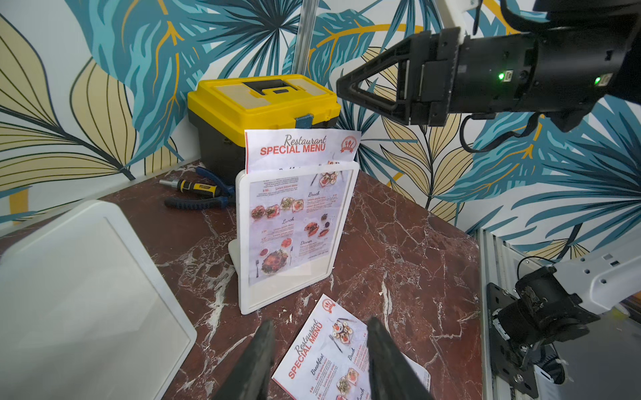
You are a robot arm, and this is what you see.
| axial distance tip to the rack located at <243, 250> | 6.2 inches. |
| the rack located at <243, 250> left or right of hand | Left. |
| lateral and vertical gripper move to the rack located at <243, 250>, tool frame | Left 3.7 inches and down 3.5 inches. |
